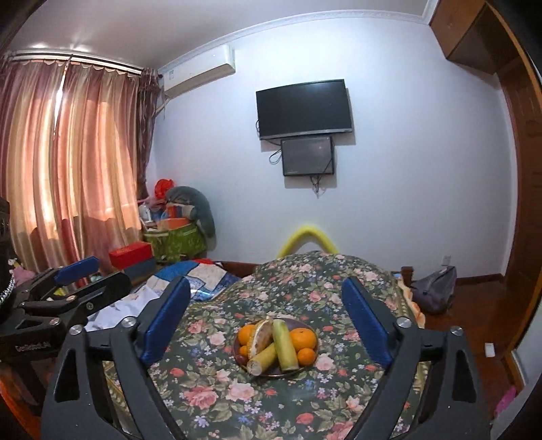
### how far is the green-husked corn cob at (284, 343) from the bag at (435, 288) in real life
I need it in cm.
Around 134.8 cm

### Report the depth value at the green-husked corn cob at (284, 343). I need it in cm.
Around 36.0 cm

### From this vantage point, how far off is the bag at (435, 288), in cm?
Around 104.3 cm

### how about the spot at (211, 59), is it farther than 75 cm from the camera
Yes

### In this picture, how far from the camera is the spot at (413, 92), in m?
Around 1.085 m

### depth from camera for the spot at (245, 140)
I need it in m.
Around 1.696 m

